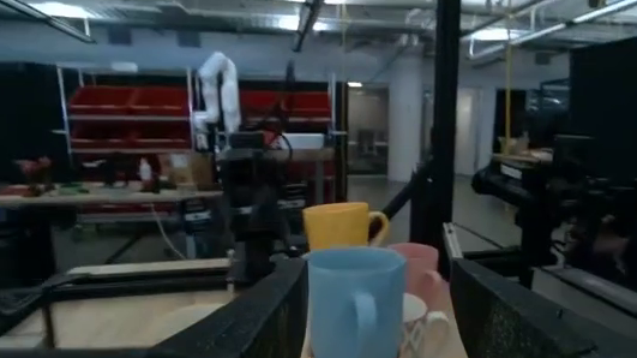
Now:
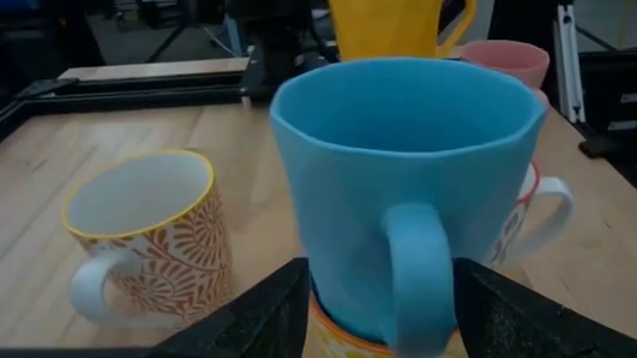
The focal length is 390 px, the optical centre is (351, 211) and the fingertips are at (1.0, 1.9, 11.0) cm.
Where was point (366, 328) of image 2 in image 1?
out of view
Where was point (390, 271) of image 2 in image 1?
[356, 320]
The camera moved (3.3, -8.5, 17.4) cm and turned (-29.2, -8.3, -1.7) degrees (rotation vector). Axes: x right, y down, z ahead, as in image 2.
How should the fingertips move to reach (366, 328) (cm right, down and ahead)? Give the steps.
In image 1: out of view, so can't triangulate
Estimated depth: about 14.5 cm
Right of the camera = (x - centre x) * depth / focal length = (366 - 351) * 14.5 / 390 = 0.6 cm
Down from the camera = (y - centre y) * depth / focal length = (328 - 211) * 14.5 / 390 = 4.3 cm
From the fingertips = (right, down, depth) - fingertips = (0.6, 4.3, 14.5) - (1.0, 1.9, 11.0) = (-0.4, 2.4, 3.5) cm
Would the fingertips close on that exact spot? no
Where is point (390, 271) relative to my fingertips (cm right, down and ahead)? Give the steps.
In image 1: (356, 320)
Lens distortion: small
Without the rotation = (356, 320) rotated by (29.2, 8.3, 1.7) degrees = (414, 117)
Shift in y = 117 - 271 = -154 px
Pixels from centre = 117 - 211 = -94 px
Depth = (focal length * move down - pixels from centre * move ahead) / shift = (390 * (-8.5) - (-94) * 17.4) / (-154) = (-3315 - (-1635.6)) / (-154) = -1679.4 / (-154) = 10.9 cm
Right of the camera = (x - centre x) * depth / focal length = (390 - 351) * 10.9 / 390 = 1.1 cm
Down from the camera = (y - centre y) * depth / focal length = (271 - 211) * 10.9 / 390 = 1.7 cm
From the fingertips = (right, down, depth) - fingertips = (1.1, 1.7, 10.9) - (1.0, 1.9, 11.0) = (0.1, -0.2, -0.1) cm
Would the fingertips close on that exact spot? yes
